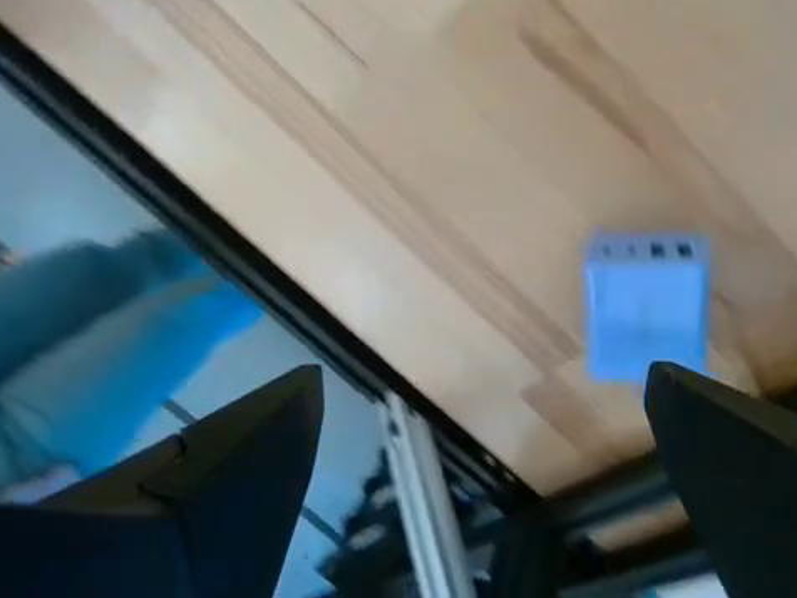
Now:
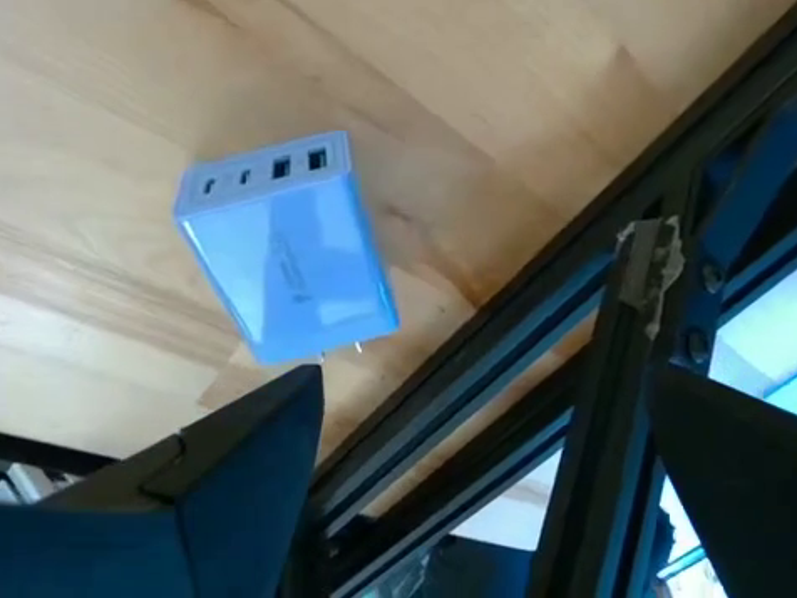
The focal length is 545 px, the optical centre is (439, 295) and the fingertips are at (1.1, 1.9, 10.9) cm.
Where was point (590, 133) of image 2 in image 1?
out of view
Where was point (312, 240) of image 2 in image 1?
[663, 305]
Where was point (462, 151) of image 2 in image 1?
[793, 269]
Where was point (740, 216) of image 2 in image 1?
out of view
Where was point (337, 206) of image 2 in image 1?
[689, 287]
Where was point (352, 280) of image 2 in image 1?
[679, 341]
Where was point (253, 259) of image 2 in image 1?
[620, 305]
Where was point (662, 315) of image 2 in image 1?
out of view
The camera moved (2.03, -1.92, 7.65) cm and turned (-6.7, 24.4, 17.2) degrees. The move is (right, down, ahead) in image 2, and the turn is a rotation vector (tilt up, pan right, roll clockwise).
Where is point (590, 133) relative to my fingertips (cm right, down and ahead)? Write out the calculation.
Same point in image 1: out of view, so can't triangulate
Depth ~ 16.5 cm
Right of the camera = (x - centre x) * depth / focal length = (590 - 439) * 16.5 / 545 = 4.6 cm
Down from the camera = (y - centre y) * depth / focal length = (133 - 295) * 16.5 / 545 = -4.9 cm
Offset = (right, down, depth) - fingertips = (4.6, -4.9, 16.5) - (1.1, 1.9, 10.9) = (3.5, -6.8, 5.6) cm
Between the fingers? no
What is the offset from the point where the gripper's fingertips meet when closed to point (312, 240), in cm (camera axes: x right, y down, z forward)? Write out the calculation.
Same point in image 1: (663, 305)
Lens distortion: small
Without the rotation = (663, 305) rotated by (6.7, -24.4, -17.2) degrees = (408, 214)
Shift in x = 408 - 312 = 96 px
Pixels from centre = 408 - 439 = -31 px
Depth = (focal length * move right - pixels from centre * move ahead) / shift = (545 * 2.03 - (-31) * 7.65) / 96 = (1106.35 - (-237.15)) / 96 = 1343.5 / 96 = 14.0 cm
Right of the camera = (x - centre x) * depth / focal length = (312 - 439) * 14.0 / 545 = -3.3 cm
Down from the camera = (y - centre y) * depth / focal length = (240 - 295) * 14.0 / 545 = -1.4 cm
Offset = (right, down, depth) - fingertips = (-3.3, -1.4, 14.0) - (1.1, 1.9, 10.9) = (-4.4, -3.3, 3.1) cm
Between the fingers? no
